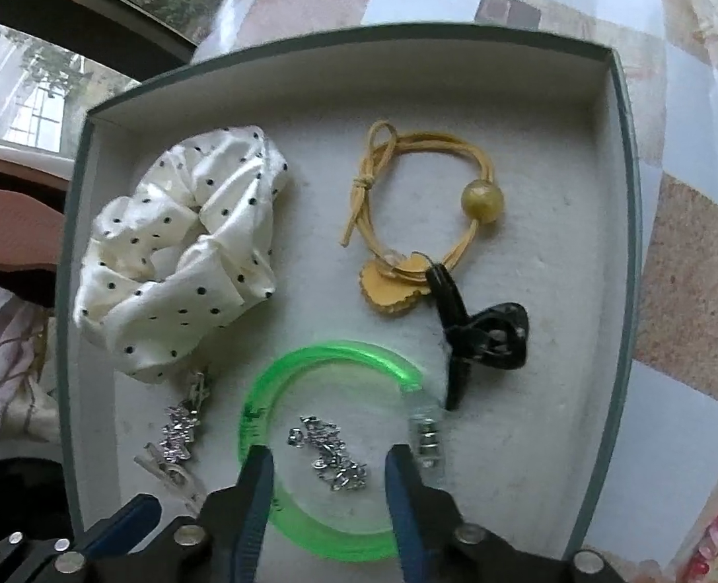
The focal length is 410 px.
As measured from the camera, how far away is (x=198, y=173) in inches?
5.32

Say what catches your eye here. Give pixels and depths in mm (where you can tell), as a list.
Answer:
- small silver chain [331,452]
- box [612,276]: 100 mm

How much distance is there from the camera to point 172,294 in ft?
0.350

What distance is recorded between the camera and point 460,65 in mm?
112

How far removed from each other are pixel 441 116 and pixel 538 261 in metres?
0.058

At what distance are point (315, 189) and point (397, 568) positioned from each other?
0.471 feet

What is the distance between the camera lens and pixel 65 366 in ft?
0.491

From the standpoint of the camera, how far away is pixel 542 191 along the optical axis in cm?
12.0

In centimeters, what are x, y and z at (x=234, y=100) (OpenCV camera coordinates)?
(-4.7, -7.8, 14.4)

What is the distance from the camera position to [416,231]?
131 millimetres

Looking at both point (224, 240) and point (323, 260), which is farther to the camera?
point (323, 260)

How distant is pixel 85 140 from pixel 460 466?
8.18 inches

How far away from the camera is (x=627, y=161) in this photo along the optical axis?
3.37 inches

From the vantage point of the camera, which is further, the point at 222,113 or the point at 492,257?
the point at 222,113

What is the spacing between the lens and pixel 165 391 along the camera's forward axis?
162 mm

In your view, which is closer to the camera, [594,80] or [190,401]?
[594,80]

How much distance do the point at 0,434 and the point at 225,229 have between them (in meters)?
0.470

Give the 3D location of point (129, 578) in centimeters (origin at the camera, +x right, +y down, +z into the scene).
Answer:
(-4.7, 5.8, 5.8)
